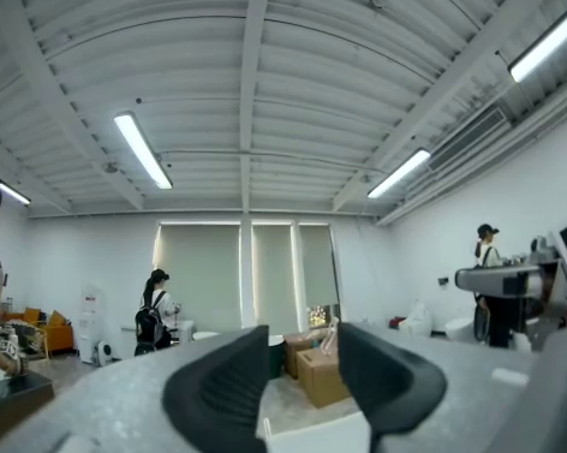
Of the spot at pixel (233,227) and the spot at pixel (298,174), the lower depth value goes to the spot at pixel (298,174).
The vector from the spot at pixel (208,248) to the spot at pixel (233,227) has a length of 2 ft.
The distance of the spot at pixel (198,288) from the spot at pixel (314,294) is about 7 ft.
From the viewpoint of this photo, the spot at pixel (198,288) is 10 ft away.
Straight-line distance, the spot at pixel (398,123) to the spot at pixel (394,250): 10 ft.
